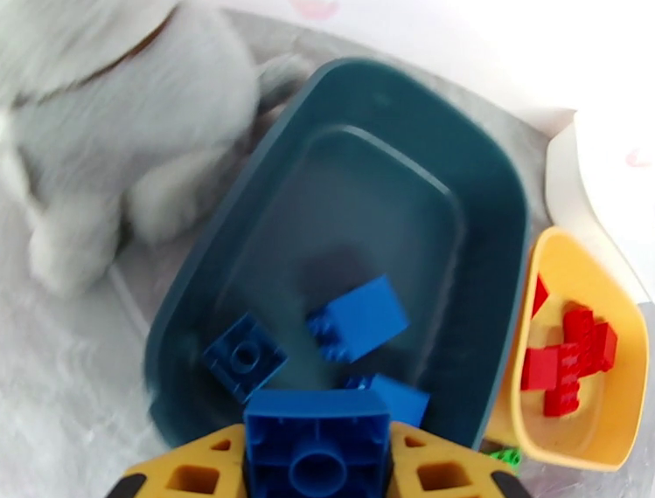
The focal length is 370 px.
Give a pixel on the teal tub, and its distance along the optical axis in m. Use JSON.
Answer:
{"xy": [505, 204], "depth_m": 0.232}

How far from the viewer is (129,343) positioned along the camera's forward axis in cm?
17.4

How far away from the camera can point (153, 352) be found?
0.396 ft

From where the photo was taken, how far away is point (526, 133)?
0.358m

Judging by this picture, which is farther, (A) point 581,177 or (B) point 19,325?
(A) point 581,177

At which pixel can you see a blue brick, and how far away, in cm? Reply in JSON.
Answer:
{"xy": [317, 436], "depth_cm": 6.6}

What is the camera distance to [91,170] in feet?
0.369

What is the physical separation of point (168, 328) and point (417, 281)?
0.167m

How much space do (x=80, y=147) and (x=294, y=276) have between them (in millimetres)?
141

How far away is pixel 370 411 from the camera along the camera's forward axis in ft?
0.218

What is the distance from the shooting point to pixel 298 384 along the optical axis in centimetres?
19.7

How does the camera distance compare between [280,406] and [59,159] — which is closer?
[280,406]

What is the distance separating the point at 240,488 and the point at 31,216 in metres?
0.136

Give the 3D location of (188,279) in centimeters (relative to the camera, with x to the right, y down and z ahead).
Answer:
(-5.3, 1.1, 13.3)

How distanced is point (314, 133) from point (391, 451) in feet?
0.694

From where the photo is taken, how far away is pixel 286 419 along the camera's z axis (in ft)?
0.220

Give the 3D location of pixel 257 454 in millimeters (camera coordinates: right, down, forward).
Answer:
(-14, 42, 65)

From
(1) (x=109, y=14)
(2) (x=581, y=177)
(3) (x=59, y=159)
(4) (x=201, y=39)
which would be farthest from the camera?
(2) (x=581, y=177)

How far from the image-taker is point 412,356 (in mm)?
225
